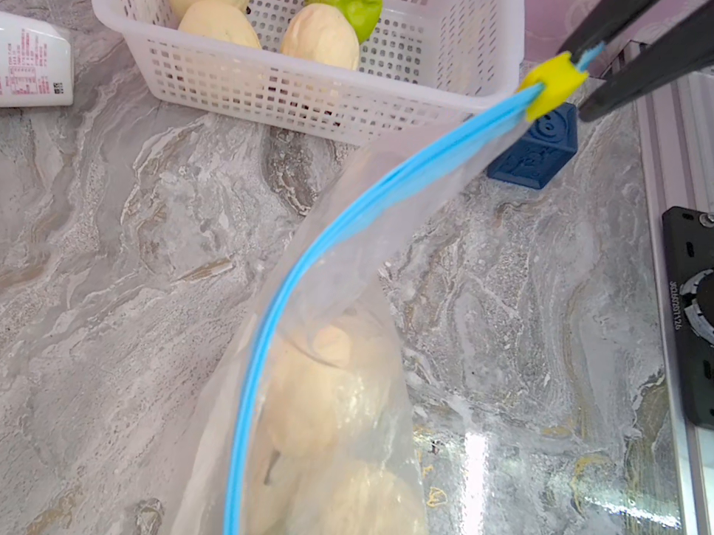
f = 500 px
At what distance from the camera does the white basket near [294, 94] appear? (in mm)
447

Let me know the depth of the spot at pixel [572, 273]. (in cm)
51.9

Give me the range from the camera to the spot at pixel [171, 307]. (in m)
0.396

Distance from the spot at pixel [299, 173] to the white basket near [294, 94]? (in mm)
71

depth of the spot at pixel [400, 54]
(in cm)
58.6

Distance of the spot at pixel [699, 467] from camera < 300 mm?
no

